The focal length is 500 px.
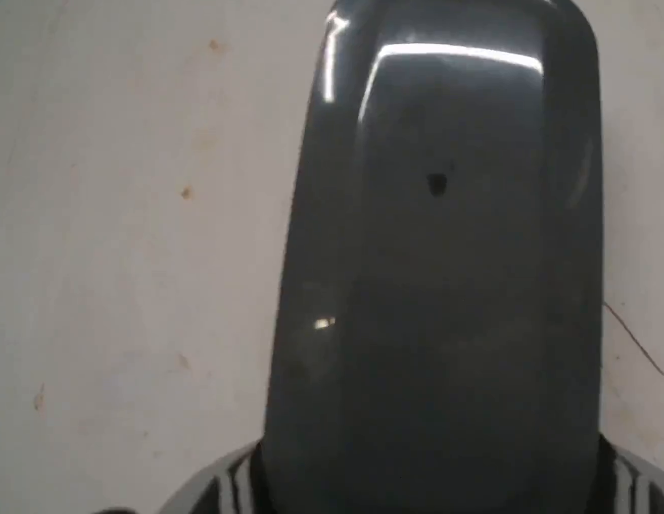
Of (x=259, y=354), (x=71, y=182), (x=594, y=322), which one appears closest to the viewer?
(x=594, y=322)

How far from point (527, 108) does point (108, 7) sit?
5.57 inches

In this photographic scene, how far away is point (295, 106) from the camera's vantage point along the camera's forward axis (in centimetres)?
13.6

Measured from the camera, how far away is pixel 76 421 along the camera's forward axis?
136 millimetres

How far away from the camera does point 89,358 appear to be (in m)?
0.138

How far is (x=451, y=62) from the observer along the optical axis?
88 mm

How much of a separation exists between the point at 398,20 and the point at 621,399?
3.71 inches

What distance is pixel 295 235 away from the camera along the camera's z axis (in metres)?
0.090

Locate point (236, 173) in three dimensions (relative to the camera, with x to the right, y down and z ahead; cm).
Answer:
(-2.5, -2.2, 13.7)

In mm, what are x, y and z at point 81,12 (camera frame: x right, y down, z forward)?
(-83, -80, 165)

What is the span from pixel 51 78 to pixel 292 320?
13.0 cm

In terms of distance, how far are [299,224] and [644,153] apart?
87 millimetres

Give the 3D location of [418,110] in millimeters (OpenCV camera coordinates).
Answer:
(15, -26, 87)

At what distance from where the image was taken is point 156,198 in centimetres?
14.2

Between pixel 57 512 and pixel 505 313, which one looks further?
pixel 57 512

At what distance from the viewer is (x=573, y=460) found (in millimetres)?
75

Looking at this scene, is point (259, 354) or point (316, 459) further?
point (259, 354)

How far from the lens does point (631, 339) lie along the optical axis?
10.2 centimetres

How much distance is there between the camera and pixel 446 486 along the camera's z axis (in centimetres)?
7.6

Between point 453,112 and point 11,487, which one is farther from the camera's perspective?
point 11,487

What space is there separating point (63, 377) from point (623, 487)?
14.2 cm

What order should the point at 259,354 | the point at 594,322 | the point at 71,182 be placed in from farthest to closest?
1. the point at 71,182
2. the point at 259,354
3. the point at 594,322

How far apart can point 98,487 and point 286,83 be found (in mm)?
120
